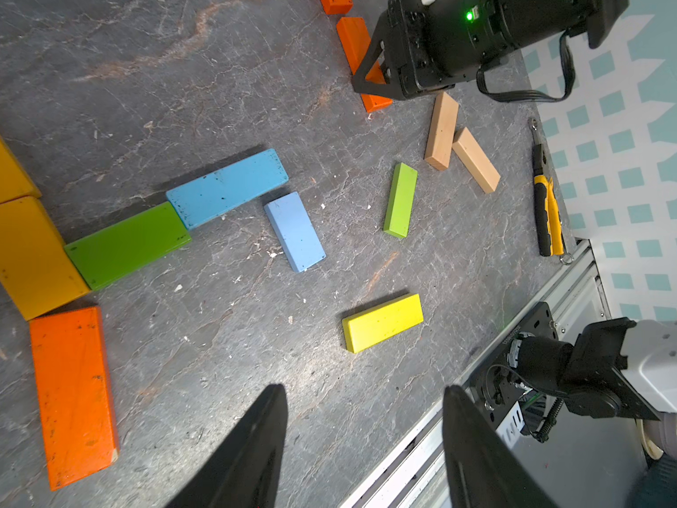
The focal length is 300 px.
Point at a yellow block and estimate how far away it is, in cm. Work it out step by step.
Location: (369, 327)
Edges: (376, 306), (389, 337)
Apparent size = √((389 − 376)² + (337 − 306)²) = 34 px
Actual size ≈ 3.2 cm
Distance = focal length × actual size / apparent size = 300 × 3.2 / 34 = 28.2 cm
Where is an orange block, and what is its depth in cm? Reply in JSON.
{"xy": [70, 362], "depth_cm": 17.0}
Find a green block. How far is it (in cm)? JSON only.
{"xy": [129, 244], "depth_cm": 19.1}
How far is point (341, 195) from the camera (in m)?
0.295
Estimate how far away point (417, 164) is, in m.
0.356
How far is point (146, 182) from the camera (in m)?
0.211
